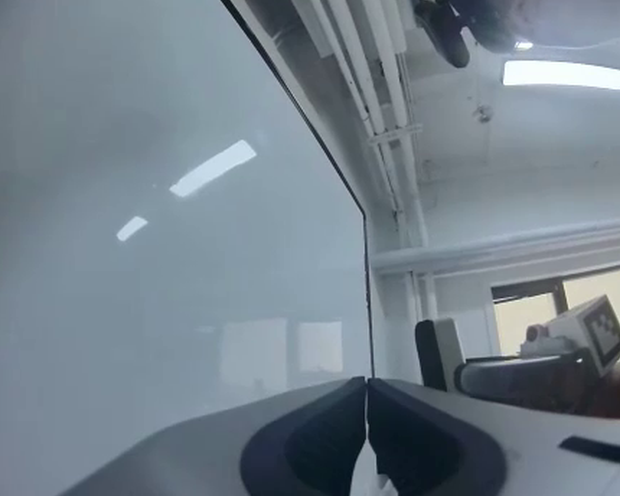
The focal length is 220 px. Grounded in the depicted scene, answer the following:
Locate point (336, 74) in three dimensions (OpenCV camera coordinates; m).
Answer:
(0.144, -1.451, 1.586)

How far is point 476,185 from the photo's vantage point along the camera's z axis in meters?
2.137

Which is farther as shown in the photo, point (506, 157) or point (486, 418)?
point (506, 157)

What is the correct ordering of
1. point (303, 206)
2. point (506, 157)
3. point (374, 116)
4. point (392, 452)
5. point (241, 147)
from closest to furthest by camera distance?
1. point (392, 452)
2. point (241, 147)
3. point (303, 206)
4. point (374, 116)
5. point (506, 157)

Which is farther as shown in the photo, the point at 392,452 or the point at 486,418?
the point at 392,452

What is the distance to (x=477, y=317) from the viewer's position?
1711 mm

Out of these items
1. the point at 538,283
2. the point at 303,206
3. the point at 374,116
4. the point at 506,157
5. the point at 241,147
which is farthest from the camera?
the point at 506,157

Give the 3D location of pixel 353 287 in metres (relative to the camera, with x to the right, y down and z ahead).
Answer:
(0.107, 0.099, 0.528)

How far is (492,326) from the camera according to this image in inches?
63.86

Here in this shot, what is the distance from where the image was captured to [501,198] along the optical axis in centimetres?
193.2

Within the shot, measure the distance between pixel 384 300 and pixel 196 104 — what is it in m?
2.340

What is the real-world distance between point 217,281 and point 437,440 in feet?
0.671

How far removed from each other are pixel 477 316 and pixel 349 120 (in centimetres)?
245.6

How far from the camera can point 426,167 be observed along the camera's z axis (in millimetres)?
2459

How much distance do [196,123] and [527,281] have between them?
2928 mm

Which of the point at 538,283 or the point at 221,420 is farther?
the point at 538,283

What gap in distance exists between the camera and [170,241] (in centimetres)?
17.3

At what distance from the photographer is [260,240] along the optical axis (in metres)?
0.270

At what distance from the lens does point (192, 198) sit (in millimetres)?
199

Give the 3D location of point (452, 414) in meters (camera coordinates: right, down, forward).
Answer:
(0.047, 0.059, 0.052)

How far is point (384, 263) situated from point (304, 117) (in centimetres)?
168.3

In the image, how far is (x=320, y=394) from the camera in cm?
8.8

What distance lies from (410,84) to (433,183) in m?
1.233
